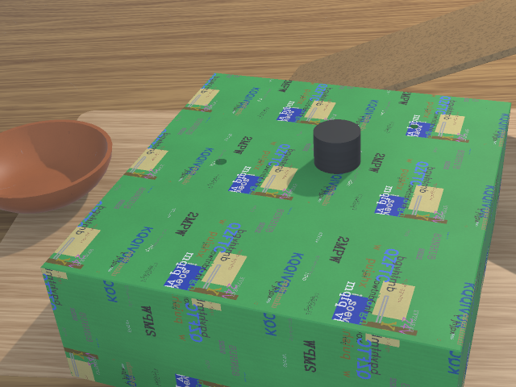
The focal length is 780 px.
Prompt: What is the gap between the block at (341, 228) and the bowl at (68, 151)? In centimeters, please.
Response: 5.5 centimetres

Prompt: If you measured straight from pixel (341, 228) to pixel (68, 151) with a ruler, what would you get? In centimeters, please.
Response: 25.7 centimetres

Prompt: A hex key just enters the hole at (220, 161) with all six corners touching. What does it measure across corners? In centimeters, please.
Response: 0.6 centimetres

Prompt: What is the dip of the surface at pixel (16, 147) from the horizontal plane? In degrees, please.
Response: 58 degrees

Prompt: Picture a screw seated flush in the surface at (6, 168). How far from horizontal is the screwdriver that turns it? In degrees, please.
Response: 48 degrees

